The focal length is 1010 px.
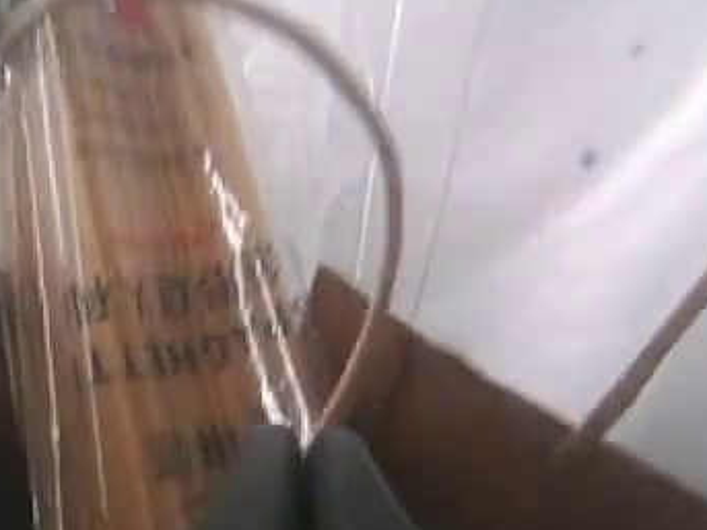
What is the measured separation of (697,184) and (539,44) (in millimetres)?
110

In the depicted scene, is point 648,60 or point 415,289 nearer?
point 648,60

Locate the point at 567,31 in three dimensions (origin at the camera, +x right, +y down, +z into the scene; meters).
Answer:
(0.111, -0.121, 0.531)

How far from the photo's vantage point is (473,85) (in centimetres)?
58.2

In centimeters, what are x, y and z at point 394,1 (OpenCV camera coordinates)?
(2.4, -15.4, 59.1)

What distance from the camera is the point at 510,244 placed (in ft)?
1.976

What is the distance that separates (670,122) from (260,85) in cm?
29.0

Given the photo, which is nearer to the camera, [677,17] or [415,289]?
[677,17]

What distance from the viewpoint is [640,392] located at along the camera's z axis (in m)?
0.561

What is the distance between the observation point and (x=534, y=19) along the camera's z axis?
54.0 cm

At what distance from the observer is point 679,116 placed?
51.1 cm

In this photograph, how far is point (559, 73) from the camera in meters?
0.543

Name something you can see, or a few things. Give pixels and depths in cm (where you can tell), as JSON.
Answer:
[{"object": "pasta packet", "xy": [135, 254]}, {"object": "white handle", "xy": [394, 207], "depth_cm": 65.1}]

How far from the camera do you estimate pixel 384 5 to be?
0.597 metres

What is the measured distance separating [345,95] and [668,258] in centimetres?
22.3

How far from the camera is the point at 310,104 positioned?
26.30 inches

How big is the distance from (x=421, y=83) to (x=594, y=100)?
110mm
